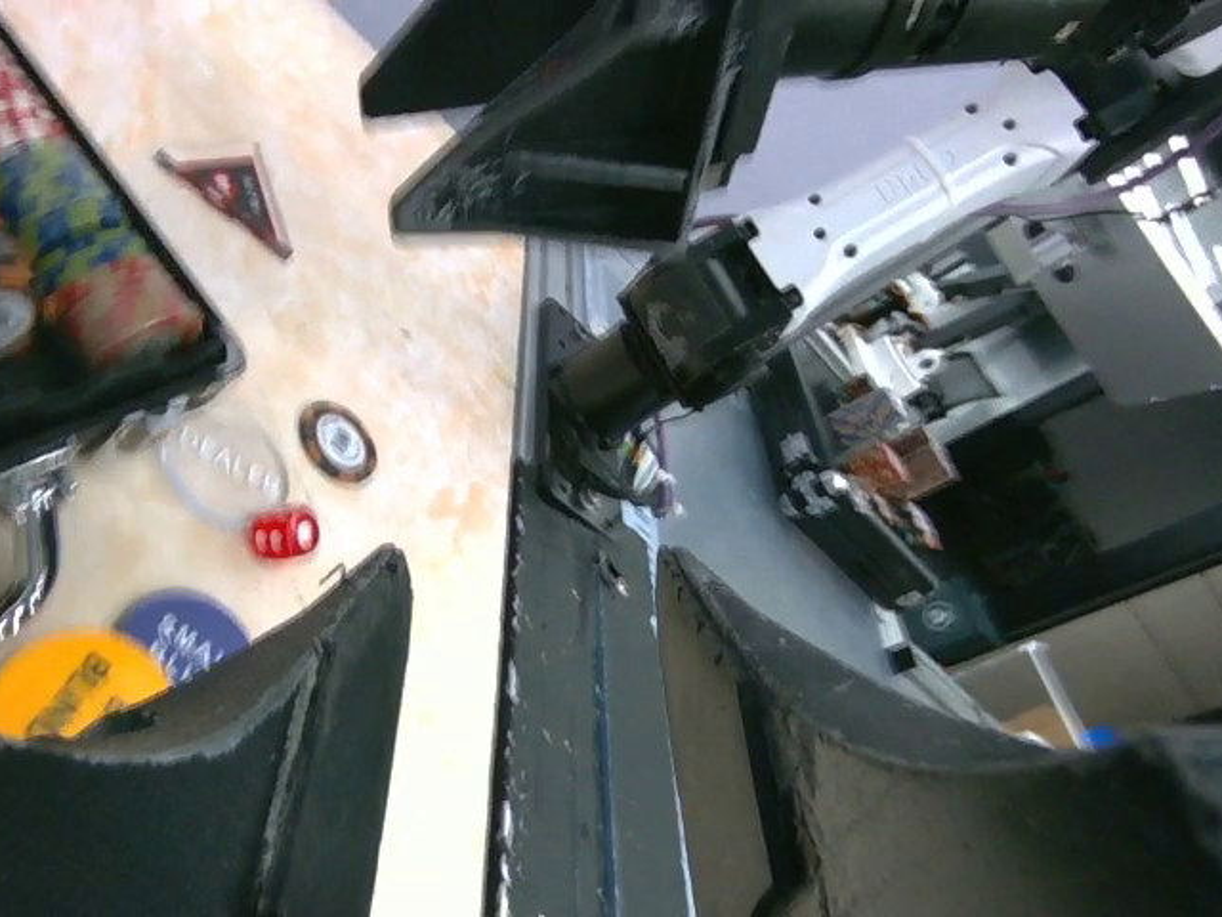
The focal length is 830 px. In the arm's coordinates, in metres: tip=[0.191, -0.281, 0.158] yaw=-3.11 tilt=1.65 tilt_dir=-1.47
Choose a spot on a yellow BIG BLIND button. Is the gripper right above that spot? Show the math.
Yellow BIG BLIND button: pixel (81, 673)
Where the gripper would land: (153, 817)
Error right in the picture ≈ -0.034 m
Error up in the picture ≈ 0.027 m
Picture right, in the arm's axes = (cos(yaw), sin(yaw)) = (cos(-3.11), sin(-3.11)) = (-1.000, -0.032)
Picture up, in the arm's axes = (-sin(yaw), cos(yaw)) = (0.032, -1.000)
Move = error right × picture right + error up × picture up = -0.034 × (-1.000, -0.032) + 0.027 × (0.032, -1.000) = (0.035, -0.026) m
New position = tip + move = (0.191, -0.281) + (0.035, -0.026) = (0.226, -0.307) m
Length of the move = √(0.035² + (-0.026)²) = 0.044 m
Lined up (within 0.02 m)? 0.044 ≥ 0.02, so no
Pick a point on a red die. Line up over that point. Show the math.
Red die: pixel (283, 530)
Where the gripper would land: (153, 817)
Error right in the picture ≈ 0.007 m
Error up in the picture ≈ 0.099 m
Picture right, in the arm's axes = (cos(yaw), sin(yaw)) = (cos(-3.11), sin(-3.11)) = (-1.000, -0.032)
Picture up, in the arm's axes = (-sin(yaw), cos(yaw)) = (0.032, -1.000)
Move = error right × picture right + error up × picture up = 0.007 × (-1.000, -0.032) + 0.099 × (0.032, -1.000) = (-0.004, -0.099) m
New position = tip + move = (0.191, -0.281) + (-0.004, -0.099) = (0.187, -0.380) m
Length of the move = √((-0.004)² + (-0.099)²) = 0.099 m
Lined up to begin with (within 0.02 m)? 0.099 ≥ 0.02, so no
